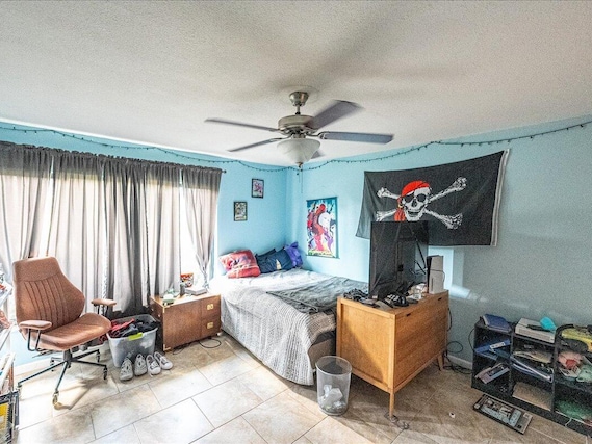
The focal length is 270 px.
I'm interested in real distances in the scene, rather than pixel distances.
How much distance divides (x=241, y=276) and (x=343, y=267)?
141cm

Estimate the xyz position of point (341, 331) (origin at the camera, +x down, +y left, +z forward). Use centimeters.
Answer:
(95, -39, 236)

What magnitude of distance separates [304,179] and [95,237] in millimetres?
2893

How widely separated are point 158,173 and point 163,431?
2.49m

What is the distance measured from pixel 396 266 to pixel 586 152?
1.68 metres

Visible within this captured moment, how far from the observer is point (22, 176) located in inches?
90.8

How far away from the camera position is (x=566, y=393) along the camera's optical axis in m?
2.17

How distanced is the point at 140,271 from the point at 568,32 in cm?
369

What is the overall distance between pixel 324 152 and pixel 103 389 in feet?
10.7

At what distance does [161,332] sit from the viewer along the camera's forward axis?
287 cm

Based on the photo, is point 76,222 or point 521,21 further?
point 76,222

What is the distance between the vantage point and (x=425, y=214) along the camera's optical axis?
297cm

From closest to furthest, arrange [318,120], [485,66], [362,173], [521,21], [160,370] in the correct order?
[521,21] < [485,66] < [318,120] < [160,370] < [362,173]

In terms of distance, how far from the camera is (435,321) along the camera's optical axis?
8.31 ft

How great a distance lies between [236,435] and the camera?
182 cm

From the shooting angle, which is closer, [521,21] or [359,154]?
[521,21]

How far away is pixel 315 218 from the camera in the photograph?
4.12 m

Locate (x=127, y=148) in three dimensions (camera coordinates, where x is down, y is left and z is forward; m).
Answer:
(-0.83, 1.91, 2.94)

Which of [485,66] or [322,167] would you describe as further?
[322,167]

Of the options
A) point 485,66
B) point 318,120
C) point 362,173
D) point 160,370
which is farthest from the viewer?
point 362,173

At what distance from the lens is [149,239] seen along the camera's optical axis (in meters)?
3.08

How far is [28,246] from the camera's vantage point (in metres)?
2.34

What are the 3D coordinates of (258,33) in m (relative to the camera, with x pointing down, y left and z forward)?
(-0.82, 0.17, 1.16)
